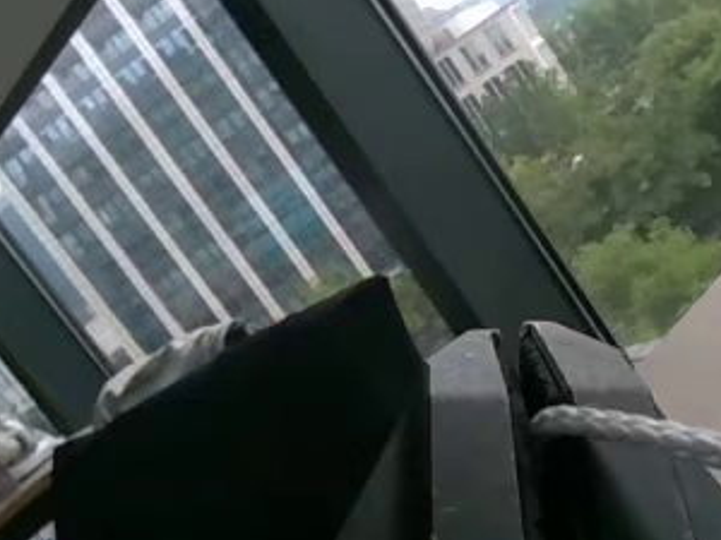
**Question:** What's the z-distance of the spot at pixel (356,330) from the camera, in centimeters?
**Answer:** 88.0

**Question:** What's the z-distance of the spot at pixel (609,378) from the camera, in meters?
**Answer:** 0.081

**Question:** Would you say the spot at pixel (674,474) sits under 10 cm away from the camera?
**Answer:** yes

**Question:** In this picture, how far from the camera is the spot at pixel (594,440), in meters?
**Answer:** 0.070

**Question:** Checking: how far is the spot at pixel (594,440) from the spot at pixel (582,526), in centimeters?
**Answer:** 0.7

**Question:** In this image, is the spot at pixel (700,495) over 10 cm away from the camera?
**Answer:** no

